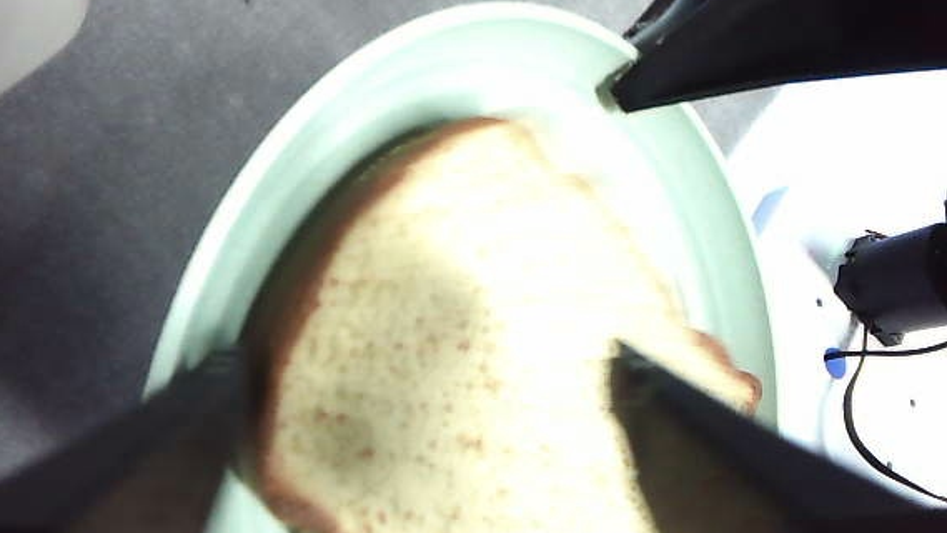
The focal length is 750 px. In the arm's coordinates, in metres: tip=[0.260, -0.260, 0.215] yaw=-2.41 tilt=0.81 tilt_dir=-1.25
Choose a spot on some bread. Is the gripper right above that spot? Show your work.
Bread: at (468, 363)
Going straight down, the gripper lands at: (419, 370)
Gap right in the picture: about 0.010 m
Gap up in the picture: about 0.002 m
Picture right, in the arm's axes = (cos(yaw), sin(yaw)) = (cos(-2.41), sin(-2.41)) = (-0.744, -0.668)
Picture up, in the arm's axes = (-sin(yaw), cos(yaw)) = (0.668, -0.744)
Move = gap right * picture right + gap up * picture up = 0.010 * (-0.744, -0.668) + 0.002 * (0.668, -0.744) = (-0.006, -0.008) m
Goal = tip + move = (0.260, -0.260) + (-0.006, -0.008) = (0.254, -0.268) m
Distance to move = sqrt((-0.006)^2 + (-0.008)^2) = 0.010 m
Lined up (within 0.02 m)? 0.010 < 0.02, so yes
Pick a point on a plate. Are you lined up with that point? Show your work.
Plate: at (385, 79)
Going straight down, the gripper lands at: (419, 370)
Gap right in the picture: about -0.011 m
Gap up in the picture: about 0.052 m
Picture right, in the arm's axes = (cos(yaw), sin(yaw)) = (cos(-2.41), sin(-2.41)) = (-0.744, -0.668)
Picture up, in the arm's axes = (-sin(yaw), cos(yaw)) = (0.668, -0.744)
Move = gap right * picture right + gap up * picture up = -0.011 * (-0.744, -0.668) + 0.052 * (0.668, -0.744) = (0.043, -0.031) m
Goal = tip + move = (0.260, -0.260) + (0.043, -0.031) = (0.303, -0.291) m
Distance to move = sqrt(0.043^2 + (-0.031)^2) = 0.053 m
Lined up (within 0.02 m)? 0.053 >= 0.02, so no
